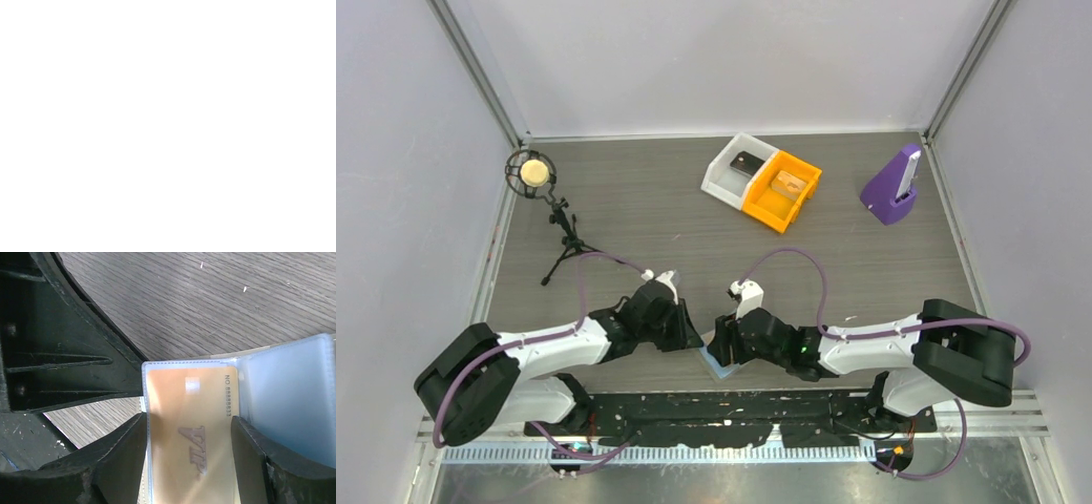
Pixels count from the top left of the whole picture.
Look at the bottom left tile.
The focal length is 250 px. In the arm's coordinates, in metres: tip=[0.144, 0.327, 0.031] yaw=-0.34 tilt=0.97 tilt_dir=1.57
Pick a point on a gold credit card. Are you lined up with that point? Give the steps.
Gold credit card: pixel (191, 445)
Spot straight below the gripper: (187, 421)
Gap right in the image ≈ 0.001 m
Gap up in the image ≈ -0.015 m
Image right, in the arm's axes = (cos(yaw), sin(yaw)) = (cos(-0.34), sin(-0.34)) = (0.943, -0.333)
Image up, in the arm's axes = (-sin(yaw), cos(yaw)) = (0.333, 0.943)
Move = gap right × image right + gap up × image up = 0.001 × (0.943, -0.333) + (-0.015) × (0.333, 0.943) = (-0.004, -0.014) m
Goal = tip + move = (0.144, 0.327) + (-0.004, -0.014) = (0.140, 0.313) m
Distance to move = √((-0.004)² + (-0.014)²) = 0.015 m
Lined up (within 0.02 m)? 0.015 < 0.02, so yes
